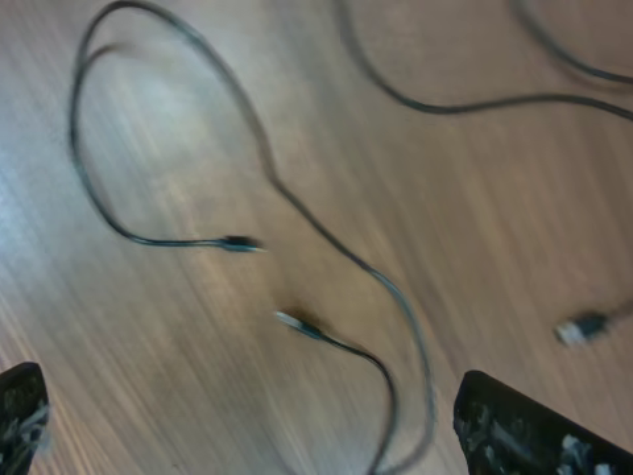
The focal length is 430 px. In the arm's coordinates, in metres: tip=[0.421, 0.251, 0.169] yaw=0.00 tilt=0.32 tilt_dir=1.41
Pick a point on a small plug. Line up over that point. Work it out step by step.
Small plug: at (582, 327)
Where the gripper would land: (240, 249)
Error right in the image ≈ 0.238 m
Error up in the image ≈ -0.055 m
Image right, in the arm's axes = (cos(yaw), sin(yaw)) = (cos(0.00), sin(0.00)) = (1.000, 0.000)
Image up, in the arm's axes = (-sin(yaw), cos(yaw)) = (0.000, 1.000)
Move = error right × image right + error up × image up = 0.238 × (1.000, 0.000) + (-0.055) × (0.000, 1.000) = (0.238, -0.055) m
Target = tip + move = (0.421, 0.251) + (0.238, -0.055) = (0.659, 0.196) m
Distance to move = √(0.238² + (-0.055)²) = 0.244 m
Lined up before moving (within 0.02 m)? 0.244 ≥ 0.02, so no
